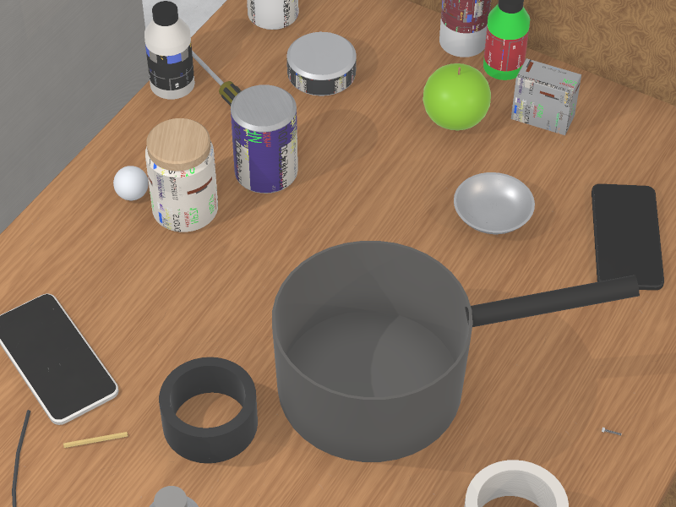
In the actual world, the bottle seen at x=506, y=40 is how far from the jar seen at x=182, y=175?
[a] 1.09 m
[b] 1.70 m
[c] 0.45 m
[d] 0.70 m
[c]
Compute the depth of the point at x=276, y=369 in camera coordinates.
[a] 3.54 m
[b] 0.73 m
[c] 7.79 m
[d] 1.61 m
[d]
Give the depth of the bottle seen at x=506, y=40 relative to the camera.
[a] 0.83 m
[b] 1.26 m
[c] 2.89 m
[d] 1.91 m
[d]
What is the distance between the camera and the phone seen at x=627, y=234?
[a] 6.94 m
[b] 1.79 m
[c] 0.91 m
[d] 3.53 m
[b]
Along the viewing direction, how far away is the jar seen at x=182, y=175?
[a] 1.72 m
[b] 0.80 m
[a]
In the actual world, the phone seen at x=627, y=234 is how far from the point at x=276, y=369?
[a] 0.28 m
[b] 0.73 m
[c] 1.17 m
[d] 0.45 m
[d]
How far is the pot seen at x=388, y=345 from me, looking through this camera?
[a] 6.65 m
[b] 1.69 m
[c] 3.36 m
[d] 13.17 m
[b]
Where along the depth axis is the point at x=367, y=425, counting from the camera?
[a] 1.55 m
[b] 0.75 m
[a]
